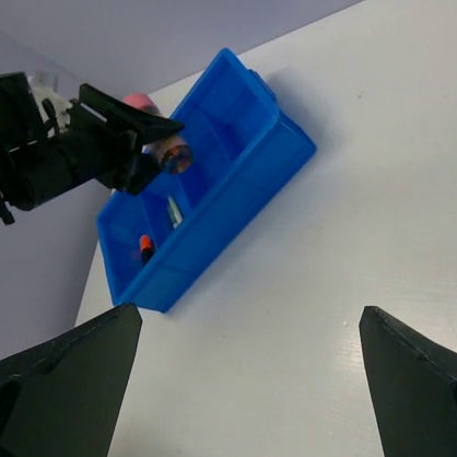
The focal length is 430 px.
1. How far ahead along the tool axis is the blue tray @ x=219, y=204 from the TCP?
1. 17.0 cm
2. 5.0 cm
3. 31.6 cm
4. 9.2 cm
3
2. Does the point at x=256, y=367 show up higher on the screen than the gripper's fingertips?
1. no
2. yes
1
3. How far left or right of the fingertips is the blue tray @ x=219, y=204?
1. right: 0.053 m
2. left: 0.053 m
2
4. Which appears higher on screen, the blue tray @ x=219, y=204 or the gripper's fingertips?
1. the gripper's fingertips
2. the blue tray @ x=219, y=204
2
